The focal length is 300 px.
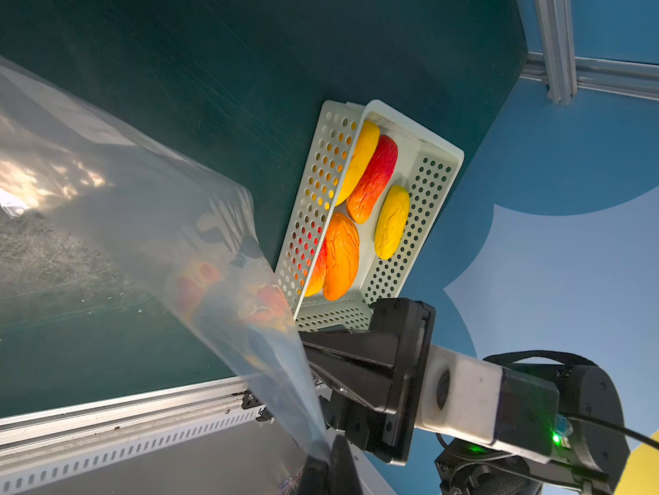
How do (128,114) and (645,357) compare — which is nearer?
(128,114)

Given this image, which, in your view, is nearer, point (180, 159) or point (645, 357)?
point (180, 159)

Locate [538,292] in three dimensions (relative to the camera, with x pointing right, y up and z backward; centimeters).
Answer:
(41.2, -8.4, -58.9)

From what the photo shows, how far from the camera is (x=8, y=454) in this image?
33.2 centimetres

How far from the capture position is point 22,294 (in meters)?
0.275

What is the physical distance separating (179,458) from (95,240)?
44.8cm

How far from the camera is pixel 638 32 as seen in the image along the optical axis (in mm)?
462

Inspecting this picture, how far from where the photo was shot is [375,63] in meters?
0.401

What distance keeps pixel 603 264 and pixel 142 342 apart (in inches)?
29.38

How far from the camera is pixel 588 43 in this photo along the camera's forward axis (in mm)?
516

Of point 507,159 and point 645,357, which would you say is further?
point 507,159

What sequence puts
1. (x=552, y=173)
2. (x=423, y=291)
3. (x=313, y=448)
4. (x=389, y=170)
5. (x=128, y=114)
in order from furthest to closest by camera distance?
(x=423, y=291) → (x=552, y=173) → (x=389, y=170) → (x=128, y=114) → (x=313, y=448)

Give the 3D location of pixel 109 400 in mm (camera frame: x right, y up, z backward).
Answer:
(-294, -191, -385)

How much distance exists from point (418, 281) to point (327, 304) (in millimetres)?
301

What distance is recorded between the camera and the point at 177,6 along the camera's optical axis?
0.258 m

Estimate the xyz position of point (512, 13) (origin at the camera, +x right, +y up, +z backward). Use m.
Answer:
(0.297, 0.353, -0.521)

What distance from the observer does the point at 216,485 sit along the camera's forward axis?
65.6 centimetres

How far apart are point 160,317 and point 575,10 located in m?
0.715

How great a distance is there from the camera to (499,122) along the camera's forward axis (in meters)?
0.653

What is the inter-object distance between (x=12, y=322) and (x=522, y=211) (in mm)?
781

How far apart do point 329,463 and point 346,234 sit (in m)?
0.374

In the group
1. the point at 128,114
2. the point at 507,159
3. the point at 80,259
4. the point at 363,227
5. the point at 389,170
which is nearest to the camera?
the point at 128,114

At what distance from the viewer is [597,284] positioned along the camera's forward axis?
1.759ft
